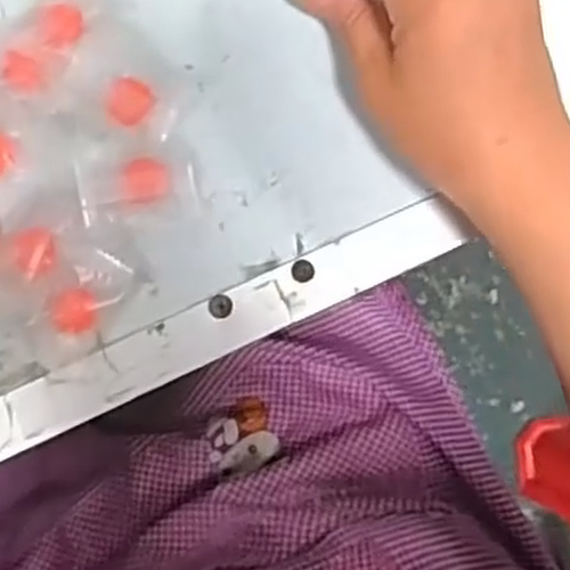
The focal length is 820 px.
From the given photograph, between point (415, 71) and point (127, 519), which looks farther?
point (127, 519)

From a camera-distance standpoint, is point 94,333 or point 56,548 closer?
point 94,333

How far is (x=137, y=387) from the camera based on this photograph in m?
0.350

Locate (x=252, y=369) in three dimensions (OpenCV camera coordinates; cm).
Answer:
(-1.8, 4.3, 43.6)

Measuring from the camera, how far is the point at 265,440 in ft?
1.395

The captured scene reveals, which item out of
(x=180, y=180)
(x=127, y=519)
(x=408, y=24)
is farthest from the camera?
(x=127, y=519)

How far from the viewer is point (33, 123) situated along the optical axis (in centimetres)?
34.2

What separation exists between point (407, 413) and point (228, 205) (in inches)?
5.50

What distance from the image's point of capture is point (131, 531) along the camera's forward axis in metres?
0.417

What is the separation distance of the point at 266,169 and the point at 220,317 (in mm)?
68

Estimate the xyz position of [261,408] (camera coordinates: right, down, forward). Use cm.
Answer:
(-1.4, 6.1, 42.6)

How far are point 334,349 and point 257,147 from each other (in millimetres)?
120

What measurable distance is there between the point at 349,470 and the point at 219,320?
0.386ft

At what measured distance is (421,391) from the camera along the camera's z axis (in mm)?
435

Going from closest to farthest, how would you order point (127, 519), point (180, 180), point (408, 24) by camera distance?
point (408, 24)
point (180, 180)
point (127, 519)

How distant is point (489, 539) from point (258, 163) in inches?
8.11

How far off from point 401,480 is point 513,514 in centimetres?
5.4

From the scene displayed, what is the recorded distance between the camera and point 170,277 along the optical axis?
35.6 cm

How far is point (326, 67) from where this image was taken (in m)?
0.370

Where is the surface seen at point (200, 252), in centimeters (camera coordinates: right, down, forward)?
(-3.8, -1.4, 36.0)

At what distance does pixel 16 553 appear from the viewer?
0.447 metres

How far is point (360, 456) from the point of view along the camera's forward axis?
1.410 ft

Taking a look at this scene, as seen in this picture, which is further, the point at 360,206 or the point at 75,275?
the point at 360,206
